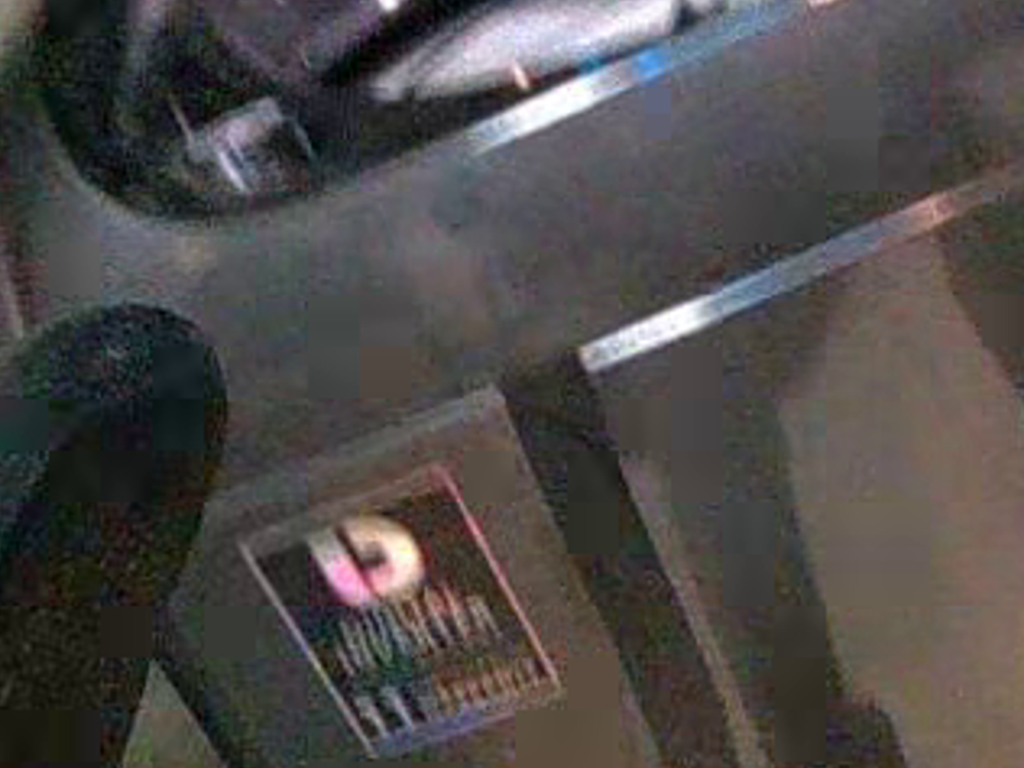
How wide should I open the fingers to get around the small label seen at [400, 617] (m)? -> Approximately 0.048 m.
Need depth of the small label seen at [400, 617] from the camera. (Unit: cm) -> Approximately 28.2 cm.
